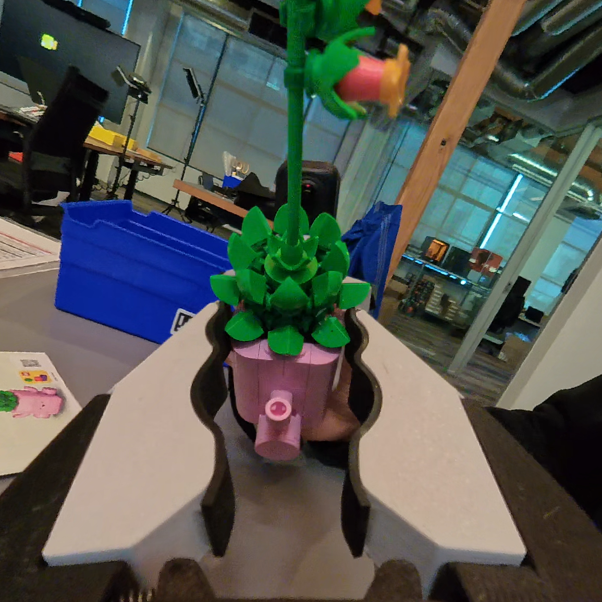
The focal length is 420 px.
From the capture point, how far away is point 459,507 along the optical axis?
0.066 meters

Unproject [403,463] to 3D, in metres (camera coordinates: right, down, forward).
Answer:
(0.019, 0.030, 0.074)

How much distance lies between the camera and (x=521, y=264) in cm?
387.4

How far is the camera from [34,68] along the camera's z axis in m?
3.044

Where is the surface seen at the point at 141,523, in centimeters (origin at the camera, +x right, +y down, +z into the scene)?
(-2.5, 3.6, 6.2)

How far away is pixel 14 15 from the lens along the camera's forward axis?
17.216 ft

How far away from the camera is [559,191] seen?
12.292 ft

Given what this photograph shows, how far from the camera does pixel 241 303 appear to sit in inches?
5.07

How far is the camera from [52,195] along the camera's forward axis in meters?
2.227

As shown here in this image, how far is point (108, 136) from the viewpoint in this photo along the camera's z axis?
13.020 ft

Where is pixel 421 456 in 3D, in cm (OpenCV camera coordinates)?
(2.2, 3.0, 7.5)

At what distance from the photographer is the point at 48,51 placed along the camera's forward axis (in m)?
5.348

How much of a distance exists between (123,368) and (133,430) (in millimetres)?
307
